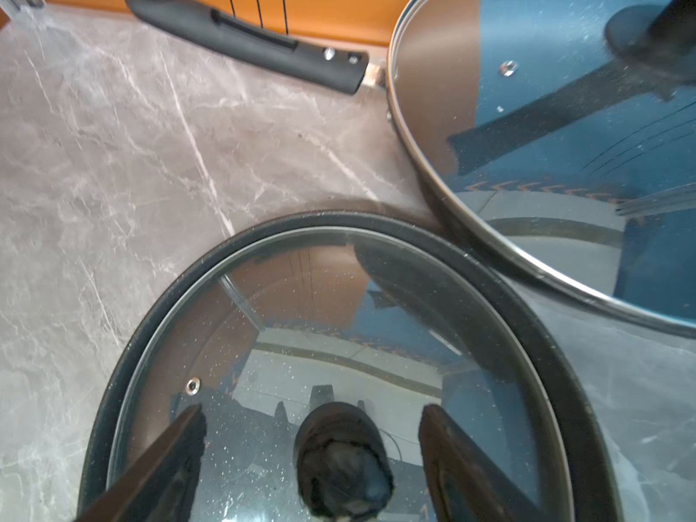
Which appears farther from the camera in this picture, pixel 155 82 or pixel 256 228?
pixel 155 82

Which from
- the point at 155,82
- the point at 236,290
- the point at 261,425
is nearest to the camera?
the point at 261,425

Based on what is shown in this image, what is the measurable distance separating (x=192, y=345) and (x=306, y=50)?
21.2cm

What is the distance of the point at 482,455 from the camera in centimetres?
7.7

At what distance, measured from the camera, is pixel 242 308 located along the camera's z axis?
0.713 feet

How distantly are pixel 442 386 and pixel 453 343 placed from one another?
28mm

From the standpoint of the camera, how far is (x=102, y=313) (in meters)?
0.217

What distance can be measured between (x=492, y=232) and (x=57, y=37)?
1.812 feet

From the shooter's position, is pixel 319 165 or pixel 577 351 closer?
pixel 577 351

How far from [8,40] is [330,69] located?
1.563 ft

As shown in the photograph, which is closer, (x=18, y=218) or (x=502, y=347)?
(x=502, y=347)

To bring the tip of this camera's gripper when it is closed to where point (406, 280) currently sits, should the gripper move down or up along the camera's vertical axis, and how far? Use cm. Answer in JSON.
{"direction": "up", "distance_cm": 3.6}

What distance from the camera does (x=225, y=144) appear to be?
0.285 metres

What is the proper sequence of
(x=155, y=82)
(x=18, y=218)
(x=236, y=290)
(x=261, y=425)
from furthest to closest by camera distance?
(x=155, y=82), (x=18, y=218), (x=236, y=290), (x=261, y=425)

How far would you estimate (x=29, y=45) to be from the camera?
0.327m

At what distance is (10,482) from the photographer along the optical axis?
0.173 m

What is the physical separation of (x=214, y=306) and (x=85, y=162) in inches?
8.72

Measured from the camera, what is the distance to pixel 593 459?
0.174 m

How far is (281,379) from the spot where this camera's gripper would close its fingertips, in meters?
0.118

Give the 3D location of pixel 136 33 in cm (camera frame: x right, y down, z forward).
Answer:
(-27.5, -27.6, 34.2)

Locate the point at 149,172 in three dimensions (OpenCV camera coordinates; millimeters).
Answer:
(-198, -82, 268)

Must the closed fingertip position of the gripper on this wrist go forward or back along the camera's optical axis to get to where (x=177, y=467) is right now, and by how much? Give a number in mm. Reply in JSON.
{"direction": "back", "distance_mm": 19}

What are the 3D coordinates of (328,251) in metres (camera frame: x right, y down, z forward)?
(-0.017, -0.007, 0.229)

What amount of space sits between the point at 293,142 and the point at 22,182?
0.278m

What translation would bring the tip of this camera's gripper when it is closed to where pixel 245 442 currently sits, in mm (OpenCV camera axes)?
(-57, 63, 94)

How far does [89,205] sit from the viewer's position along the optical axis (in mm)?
251

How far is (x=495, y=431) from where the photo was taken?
19.7cm
